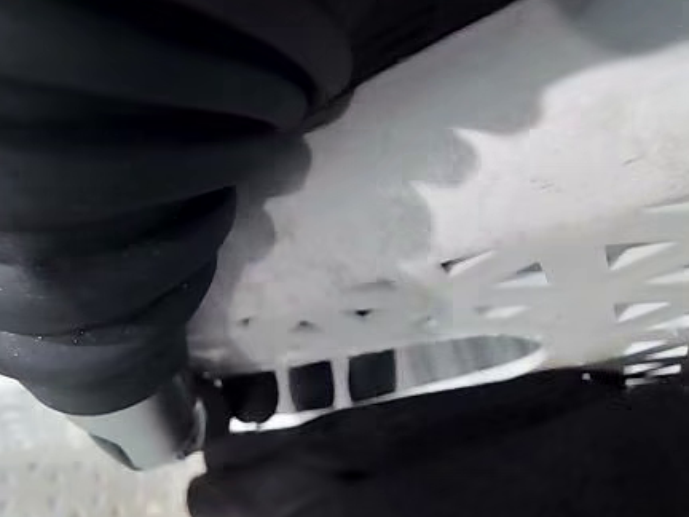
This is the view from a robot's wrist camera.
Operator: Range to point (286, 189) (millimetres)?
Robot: 69 millimetres.
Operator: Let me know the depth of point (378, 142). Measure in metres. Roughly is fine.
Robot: 0.07 metres.
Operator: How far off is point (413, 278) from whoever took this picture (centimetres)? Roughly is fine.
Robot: 8 centimetres.
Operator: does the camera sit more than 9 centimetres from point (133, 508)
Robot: Yes.
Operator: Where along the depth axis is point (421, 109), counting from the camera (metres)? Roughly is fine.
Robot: 0.07 metres.
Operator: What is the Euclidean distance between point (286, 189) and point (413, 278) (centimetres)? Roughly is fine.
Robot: 3 centimetres.
